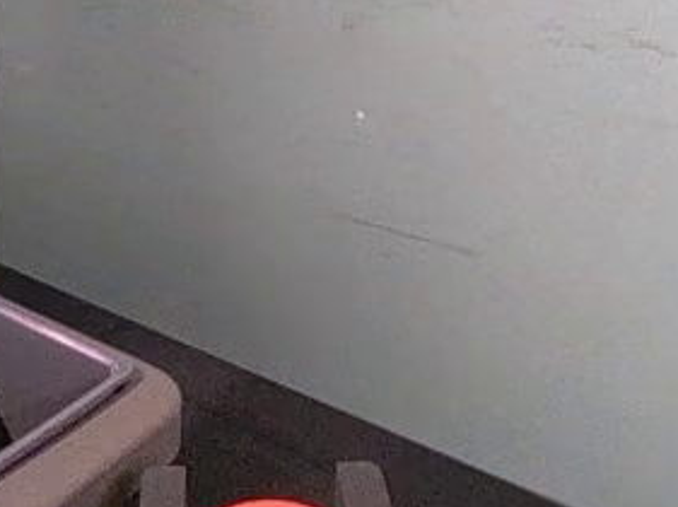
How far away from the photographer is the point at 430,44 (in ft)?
2.32

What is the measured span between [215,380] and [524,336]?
1.133ft

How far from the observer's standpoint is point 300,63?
760 mm

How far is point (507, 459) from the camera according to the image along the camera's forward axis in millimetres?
814

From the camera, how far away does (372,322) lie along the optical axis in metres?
0.82

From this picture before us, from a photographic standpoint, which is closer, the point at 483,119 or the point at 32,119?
the point at 483,119

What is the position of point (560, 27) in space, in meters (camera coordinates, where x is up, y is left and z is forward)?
(0.155, -0.149, 0.661)

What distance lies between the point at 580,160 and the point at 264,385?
31.9 centimetres

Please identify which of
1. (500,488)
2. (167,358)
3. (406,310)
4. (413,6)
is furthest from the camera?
(406,310)

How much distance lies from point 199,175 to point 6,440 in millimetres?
636

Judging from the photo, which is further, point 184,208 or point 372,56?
point 184,208

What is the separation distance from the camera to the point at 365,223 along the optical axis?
0.79 metres

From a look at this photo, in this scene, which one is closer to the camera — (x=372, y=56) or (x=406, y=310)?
(x=372, y=56)

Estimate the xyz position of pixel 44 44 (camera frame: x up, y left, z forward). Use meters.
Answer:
(0.201, 0.284, 0.878)

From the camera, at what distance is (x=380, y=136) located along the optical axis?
75.4cm

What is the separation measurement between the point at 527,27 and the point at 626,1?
6.7cm

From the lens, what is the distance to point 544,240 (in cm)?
72.7

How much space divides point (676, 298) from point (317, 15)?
329 mm

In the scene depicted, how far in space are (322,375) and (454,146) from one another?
10.17 inches

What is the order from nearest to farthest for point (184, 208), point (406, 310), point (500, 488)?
point (500, 488), point (406, 310), point (184, 208)

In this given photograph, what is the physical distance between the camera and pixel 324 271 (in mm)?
828

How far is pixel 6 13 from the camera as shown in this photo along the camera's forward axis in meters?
0.89

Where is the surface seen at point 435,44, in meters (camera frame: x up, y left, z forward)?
(0.154, -0.070, 0.705)
